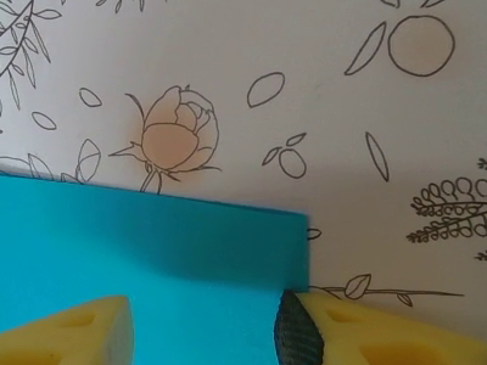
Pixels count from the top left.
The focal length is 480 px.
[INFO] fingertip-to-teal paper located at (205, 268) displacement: Left by 1 mm; up by 5 mm; forward by 8 mm
